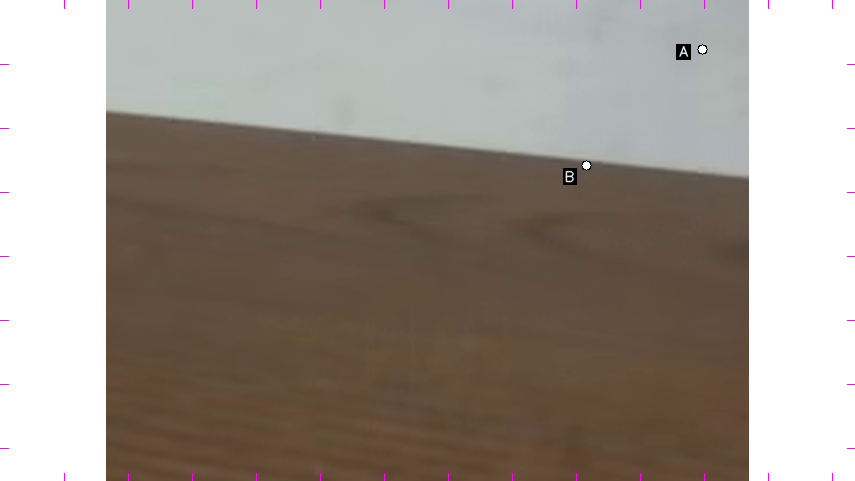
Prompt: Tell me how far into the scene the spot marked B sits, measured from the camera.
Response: It's 63.2 cm away.

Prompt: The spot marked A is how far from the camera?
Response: 60.3 cm or so.

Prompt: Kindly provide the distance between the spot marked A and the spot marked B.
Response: Somewhere around 9.6 cm.

